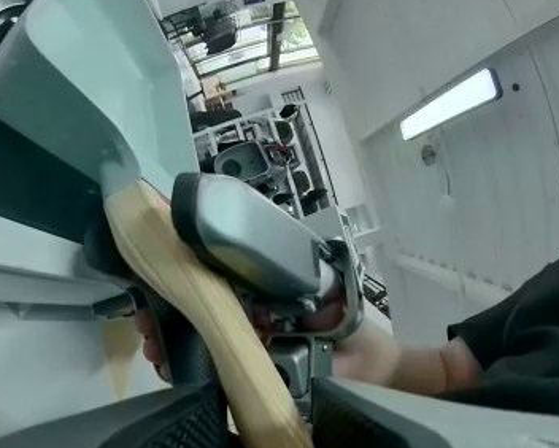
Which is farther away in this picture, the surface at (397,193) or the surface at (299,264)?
surface at (397,193)
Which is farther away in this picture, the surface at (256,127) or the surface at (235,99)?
surface at (235,99)
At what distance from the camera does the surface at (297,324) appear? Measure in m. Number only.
0.140
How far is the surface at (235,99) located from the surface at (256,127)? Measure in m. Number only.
2.779
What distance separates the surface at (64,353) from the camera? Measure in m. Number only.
0.138
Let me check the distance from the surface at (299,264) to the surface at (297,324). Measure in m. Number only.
0.064
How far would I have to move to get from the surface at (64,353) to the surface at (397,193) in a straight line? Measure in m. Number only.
3.691
